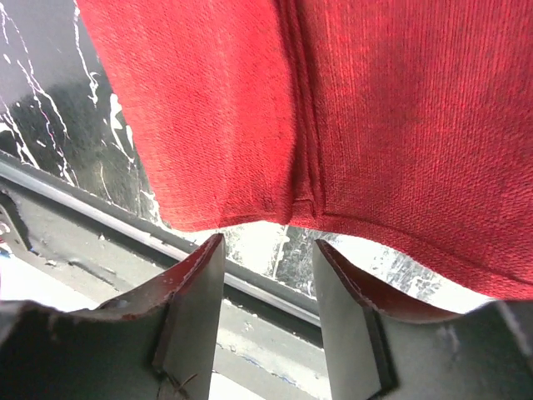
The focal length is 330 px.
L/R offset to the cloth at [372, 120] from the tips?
Right by 3.6 cm.
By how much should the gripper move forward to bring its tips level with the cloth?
1.1 cm.
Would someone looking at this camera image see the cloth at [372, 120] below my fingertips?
No.
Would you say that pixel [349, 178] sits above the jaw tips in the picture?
Yes.
